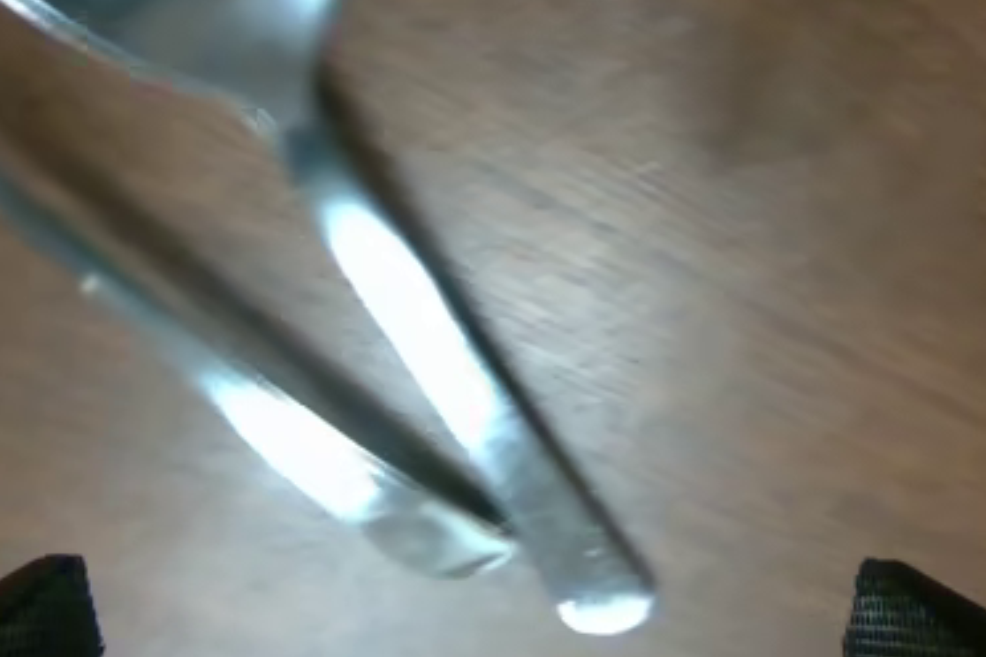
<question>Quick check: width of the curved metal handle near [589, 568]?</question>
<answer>0.5 in.</answer>
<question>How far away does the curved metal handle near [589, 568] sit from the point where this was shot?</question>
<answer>6.4 in.</answer>
